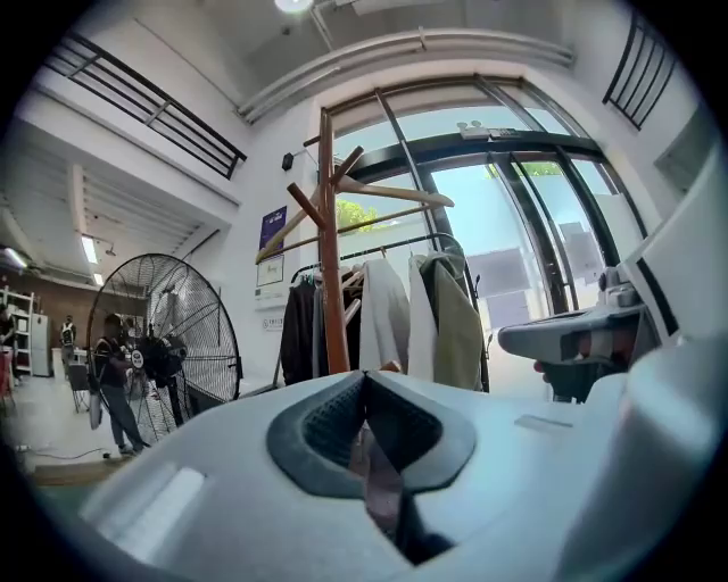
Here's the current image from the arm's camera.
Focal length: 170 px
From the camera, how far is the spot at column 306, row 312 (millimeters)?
771 mm.

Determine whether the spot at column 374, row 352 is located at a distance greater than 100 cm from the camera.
No.

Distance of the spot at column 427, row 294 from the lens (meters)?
0.615 m.

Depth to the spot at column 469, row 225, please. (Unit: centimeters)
109.8 cm.

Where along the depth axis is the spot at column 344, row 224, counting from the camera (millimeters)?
1478 mm.

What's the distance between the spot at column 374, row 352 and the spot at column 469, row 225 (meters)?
1.125 m.

